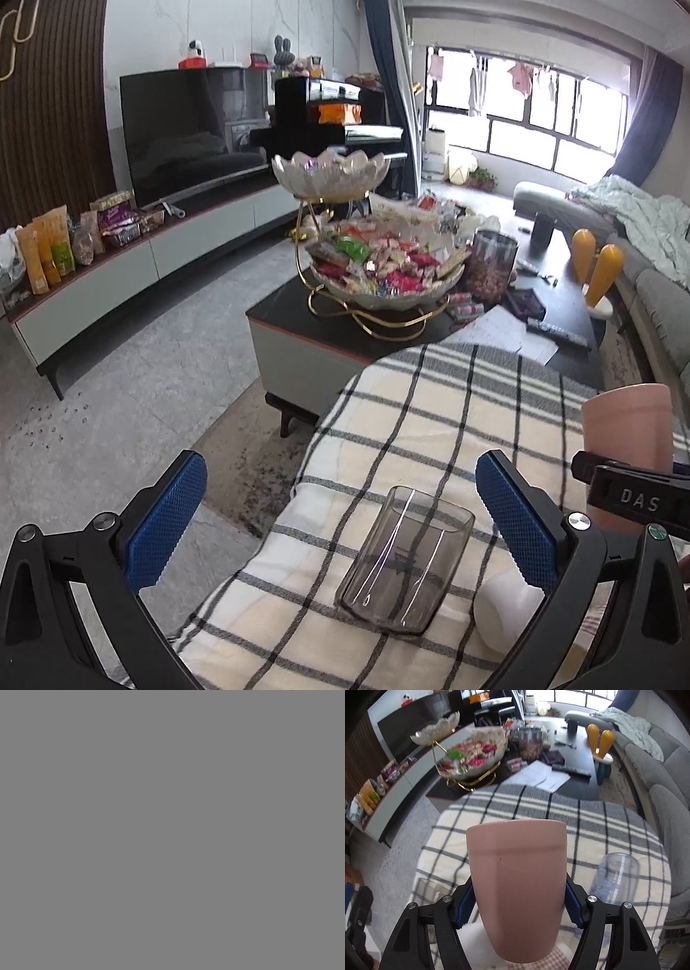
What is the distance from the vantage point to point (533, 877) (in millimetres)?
71

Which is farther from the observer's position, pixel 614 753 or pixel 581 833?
pixel 614 753

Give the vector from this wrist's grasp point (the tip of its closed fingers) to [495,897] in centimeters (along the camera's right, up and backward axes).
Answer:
(-1.6, 0.1, 5.6)

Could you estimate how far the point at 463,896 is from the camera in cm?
7.8

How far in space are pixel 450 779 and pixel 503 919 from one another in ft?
1.516

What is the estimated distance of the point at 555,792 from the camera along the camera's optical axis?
390 mm

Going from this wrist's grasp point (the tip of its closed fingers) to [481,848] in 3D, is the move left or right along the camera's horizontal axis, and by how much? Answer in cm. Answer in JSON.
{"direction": "left", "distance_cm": 2.3}

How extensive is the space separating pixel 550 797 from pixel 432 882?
0.948 feet

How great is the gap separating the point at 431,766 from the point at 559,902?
5.460 ft

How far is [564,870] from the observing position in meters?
0.086

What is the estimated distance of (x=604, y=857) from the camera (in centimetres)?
15.8

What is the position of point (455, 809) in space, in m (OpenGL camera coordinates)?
(-0.148, 0.067, -0.277)

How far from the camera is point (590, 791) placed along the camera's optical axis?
386 millimetres

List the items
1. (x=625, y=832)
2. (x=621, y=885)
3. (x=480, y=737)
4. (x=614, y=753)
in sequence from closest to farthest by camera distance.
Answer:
(x=621, y=885) → (x=625, y=832) → (x=480, y=737) → (x=614, y=753)

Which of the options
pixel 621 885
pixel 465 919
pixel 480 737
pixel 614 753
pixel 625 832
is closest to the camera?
pixel 465 919

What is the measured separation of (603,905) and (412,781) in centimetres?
155.7

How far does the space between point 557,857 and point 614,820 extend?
0.233m

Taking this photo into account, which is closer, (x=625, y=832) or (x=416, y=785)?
(x=625, y=832)

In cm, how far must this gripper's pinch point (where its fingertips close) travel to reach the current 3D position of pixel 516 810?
15.7

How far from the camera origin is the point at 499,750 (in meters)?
0.376

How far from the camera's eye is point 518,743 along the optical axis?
1.637 feet

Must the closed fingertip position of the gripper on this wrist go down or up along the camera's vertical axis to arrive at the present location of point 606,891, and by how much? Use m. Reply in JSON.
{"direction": "down", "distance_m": 0.028}

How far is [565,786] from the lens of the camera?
1.310 ft

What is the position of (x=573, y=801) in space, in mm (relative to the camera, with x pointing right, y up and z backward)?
(114, 77, -255)

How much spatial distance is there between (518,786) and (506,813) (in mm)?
83

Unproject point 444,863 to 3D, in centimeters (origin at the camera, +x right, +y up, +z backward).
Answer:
(-13.8, -4.6, -21.7)

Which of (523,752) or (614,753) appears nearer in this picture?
(523,752)
